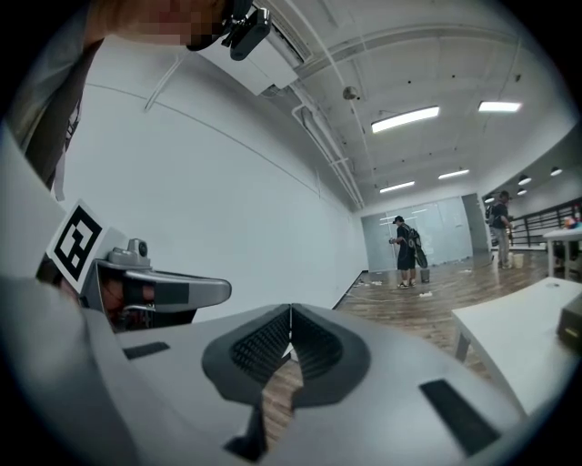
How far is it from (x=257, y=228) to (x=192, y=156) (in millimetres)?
761

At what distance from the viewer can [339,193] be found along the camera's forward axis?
13.389ft

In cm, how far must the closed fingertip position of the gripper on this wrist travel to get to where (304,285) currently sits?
160.9

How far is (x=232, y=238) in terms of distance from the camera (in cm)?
95.2

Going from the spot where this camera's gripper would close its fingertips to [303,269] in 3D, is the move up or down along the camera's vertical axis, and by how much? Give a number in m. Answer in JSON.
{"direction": "down", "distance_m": 0.356}

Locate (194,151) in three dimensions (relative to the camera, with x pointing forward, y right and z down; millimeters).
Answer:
(759, -699, -604)

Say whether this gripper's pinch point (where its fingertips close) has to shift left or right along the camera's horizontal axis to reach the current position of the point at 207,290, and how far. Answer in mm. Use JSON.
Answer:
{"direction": "left", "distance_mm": 81}

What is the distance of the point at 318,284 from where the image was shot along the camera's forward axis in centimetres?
192.7

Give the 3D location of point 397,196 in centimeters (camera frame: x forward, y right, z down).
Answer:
(449.3, 411.2, -158.5)

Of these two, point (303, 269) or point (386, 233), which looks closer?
point (303, 269)

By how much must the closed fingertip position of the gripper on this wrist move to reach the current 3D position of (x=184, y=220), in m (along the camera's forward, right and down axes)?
(0.581, -0.635, -0.147)

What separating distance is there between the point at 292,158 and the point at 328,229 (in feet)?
4.75

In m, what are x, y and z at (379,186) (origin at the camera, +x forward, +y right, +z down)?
(4.707, 3.424, -1.990)

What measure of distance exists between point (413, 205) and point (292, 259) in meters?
5.44

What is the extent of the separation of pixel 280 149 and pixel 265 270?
1590mm

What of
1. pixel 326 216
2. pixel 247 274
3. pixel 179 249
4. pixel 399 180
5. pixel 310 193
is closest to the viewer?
pixel 179 249

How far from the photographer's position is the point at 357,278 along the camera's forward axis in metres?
4.32

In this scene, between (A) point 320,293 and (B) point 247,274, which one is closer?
(B) point 247,274

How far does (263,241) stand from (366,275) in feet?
15.77

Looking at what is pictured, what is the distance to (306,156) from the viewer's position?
237.3 cm

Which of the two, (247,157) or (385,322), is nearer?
(247,157)

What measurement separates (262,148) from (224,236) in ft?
3.65

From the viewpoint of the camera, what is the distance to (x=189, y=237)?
2.312ft

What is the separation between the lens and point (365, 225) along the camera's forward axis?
17.492ft

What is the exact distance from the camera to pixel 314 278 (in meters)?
1.84

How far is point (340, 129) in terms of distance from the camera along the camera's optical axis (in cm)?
254.3

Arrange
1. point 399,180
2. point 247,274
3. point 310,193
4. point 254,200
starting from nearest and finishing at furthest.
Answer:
point 247,274 < point 254,200 < point 310,193 < point 399,180
